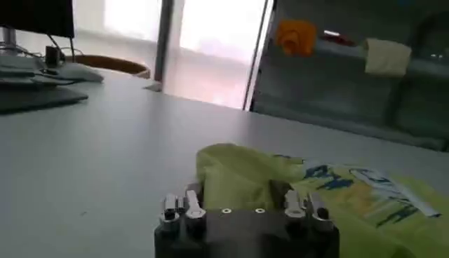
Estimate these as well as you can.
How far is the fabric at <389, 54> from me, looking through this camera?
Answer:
It's roughly 1083 millimeters from the lens.
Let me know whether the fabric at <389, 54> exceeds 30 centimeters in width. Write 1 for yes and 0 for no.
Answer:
0
